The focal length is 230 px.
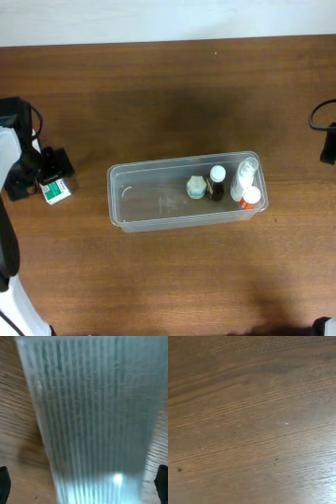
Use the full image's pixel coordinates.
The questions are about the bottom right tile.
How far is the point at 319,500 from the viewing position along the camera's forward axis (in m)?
0.318

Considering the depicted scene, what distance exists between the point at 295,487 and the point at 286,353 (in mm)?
168

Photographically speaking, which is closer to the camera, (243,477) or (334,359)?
(334,359)

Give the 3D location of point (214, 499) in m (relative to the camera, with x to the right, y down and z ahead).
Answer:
(-0.050, 0.108, 0.308)

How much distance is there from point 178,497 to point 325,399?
0.226 m

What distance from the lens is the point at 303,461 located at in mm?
304

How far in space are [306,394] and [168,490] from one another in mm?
216

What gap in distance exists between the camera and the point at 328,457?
1.000 ft

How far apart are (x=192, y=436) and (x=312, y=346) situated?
6.78 inches

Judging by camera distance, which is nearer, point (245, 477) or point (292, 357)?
point (292, 357)

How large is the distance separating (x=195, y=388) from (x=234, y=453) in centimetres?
9.4

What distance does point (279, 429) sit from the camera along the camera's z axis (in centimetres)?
29.3

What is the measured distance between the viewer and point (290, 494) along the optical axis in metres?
0.313

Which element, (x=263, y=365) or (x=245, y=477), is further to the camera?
(x=245, y=477)

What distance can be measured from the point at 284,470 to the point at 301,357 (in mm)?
137

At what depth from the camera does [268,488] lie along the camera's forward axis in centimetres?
30.9

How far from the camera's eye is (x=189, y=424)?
0.283 m

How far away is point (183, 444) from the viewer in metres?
0.288

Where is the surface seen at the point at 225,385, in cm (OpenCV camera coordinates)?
(-3.3, -4.1, 27.6)

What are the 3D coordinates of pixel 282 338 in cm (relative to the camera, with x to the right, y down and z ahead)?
(3.2, -8.9, 27.1)

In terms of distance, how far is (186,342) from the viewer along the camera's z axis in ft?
0.863
